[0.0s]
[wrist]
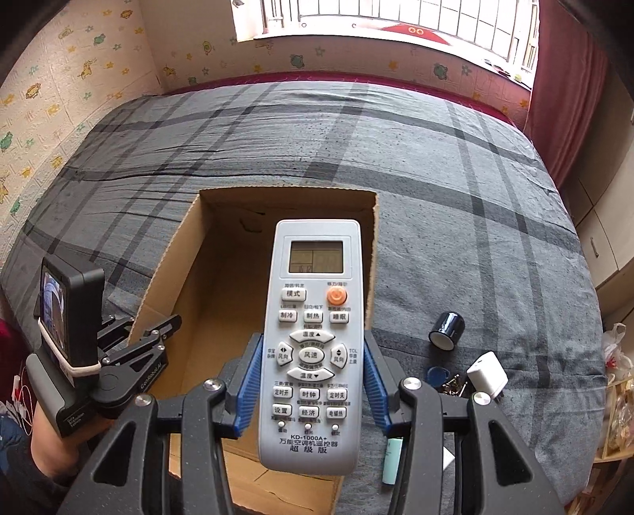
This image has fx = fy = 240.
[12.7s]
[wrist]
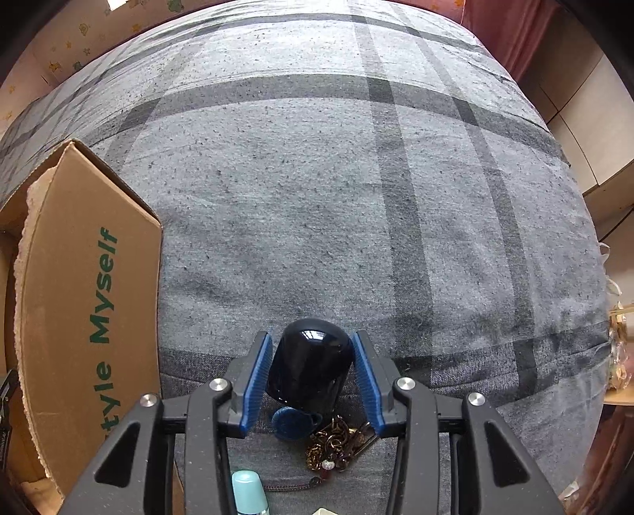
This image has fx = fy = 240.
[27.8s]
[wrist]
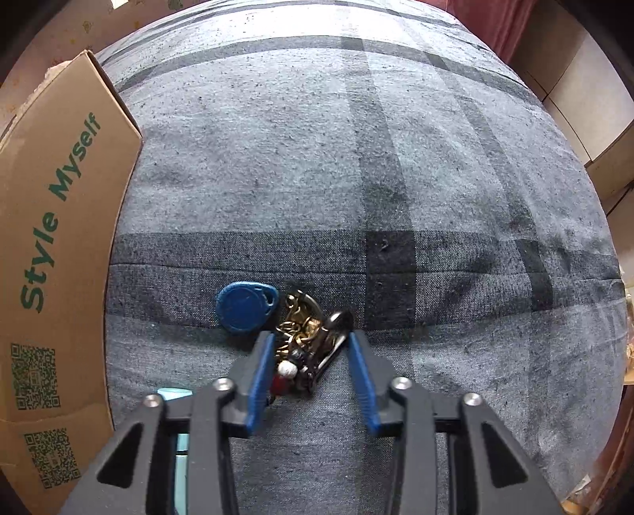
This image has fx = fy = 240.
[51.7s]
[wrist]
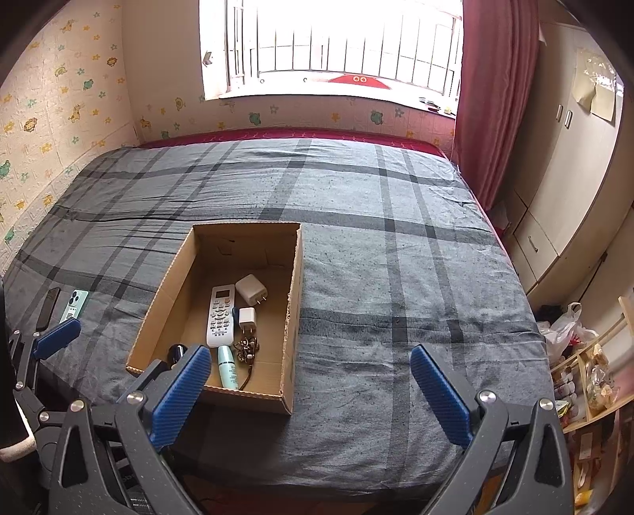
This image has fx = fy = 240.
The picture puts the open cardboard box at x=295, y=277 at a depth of 13.9 in.
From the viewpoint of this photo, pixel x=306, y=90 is 44.7 in away.
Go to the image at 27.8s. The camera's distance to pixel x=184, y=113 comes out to 6.3 in.
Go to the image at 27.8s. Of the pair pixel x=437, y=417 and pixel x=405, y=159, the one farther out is pixel x=405, y=159.
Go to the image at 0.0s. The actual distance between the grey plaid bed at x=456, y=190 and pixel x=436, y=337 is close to 12.0 in.
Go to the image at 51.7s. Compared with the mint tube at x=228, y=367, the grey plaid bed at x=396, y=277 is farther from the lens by 5.8 in.
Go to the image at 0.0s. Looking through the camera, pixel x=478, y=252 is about 12.8 in away.
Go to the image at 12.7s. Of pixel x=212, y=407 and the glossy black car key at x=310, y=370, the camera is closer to pixel x=212, y=407.
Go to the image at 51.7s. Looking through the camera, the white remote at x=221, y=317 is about 15.6 in away.
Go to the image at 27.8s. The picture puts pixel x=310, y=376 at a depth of 4.3 in.
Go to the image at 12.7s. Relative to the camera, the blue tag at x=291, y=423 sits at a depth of 5.4 in.
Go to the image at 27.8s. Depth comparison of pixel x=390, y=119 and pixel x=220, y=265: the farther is pixel x=390, y=119.
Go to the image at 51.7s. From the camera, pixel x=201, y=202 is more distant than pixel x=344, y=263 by 6.5 in.
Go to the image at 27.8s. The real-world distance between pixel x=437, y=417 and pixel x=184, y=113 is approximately 10.4 in.
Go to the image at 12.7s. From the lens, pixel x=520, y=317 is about 5.9 in away.
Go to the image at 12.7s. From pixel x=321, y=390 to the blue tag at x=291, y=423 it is 2.4 in.
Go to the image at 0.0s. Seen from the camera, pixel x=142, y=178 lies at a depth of 19.3 in.
